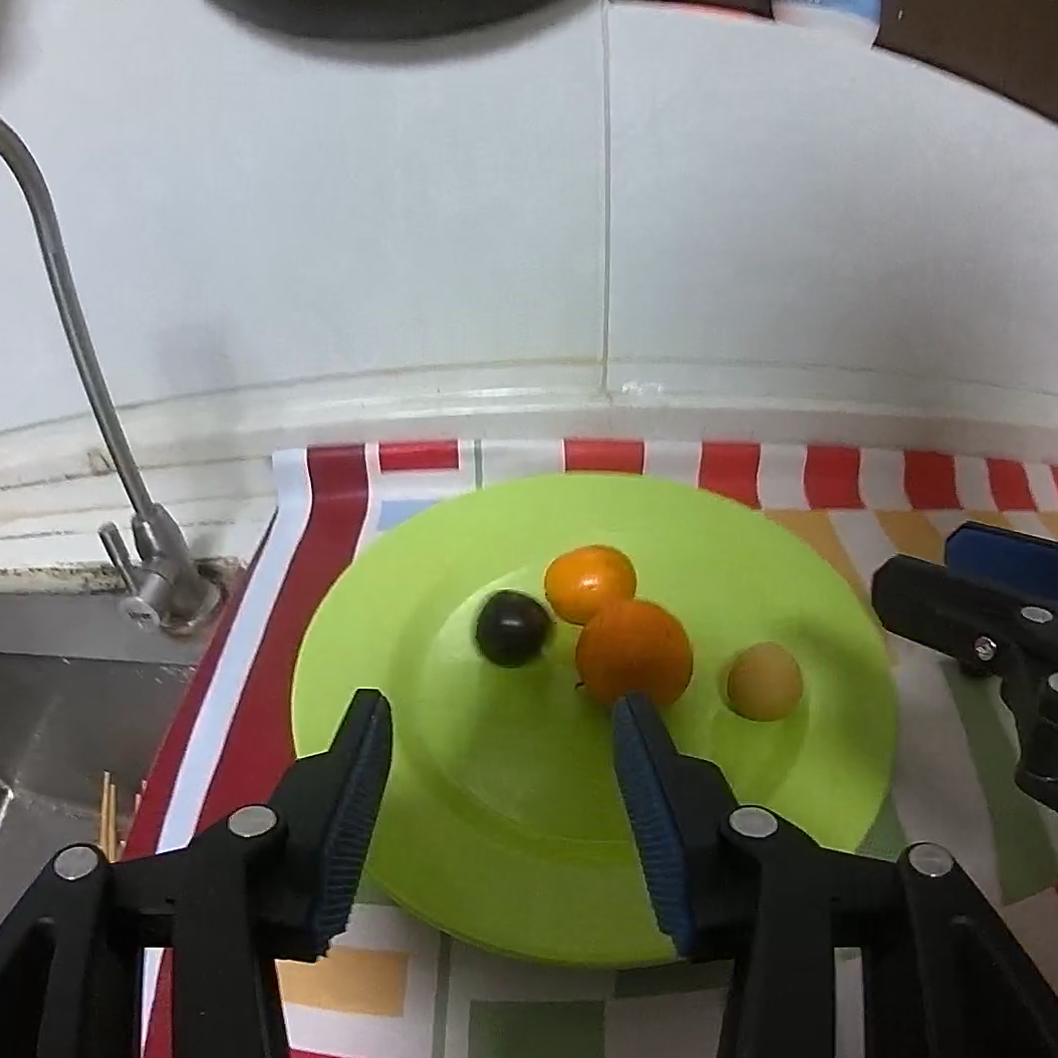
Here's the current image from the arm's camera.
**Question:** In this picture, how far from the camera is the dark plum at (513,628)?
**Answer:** Around 21.4 cm.

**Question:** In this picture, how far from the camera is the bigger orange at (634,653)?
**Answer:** Around 19.1 cm.

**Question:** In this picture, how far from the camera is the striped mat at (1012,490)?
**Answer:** Around 30.0 cm.

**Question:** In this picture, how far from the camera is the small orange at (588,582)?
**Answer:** Around 22.8 cm.

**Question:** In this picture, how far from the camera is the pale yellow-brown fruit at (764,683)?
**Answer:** Around 19.2 cm.

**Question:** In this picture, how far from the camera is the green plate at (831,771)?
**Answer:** Around 17.2 cm.

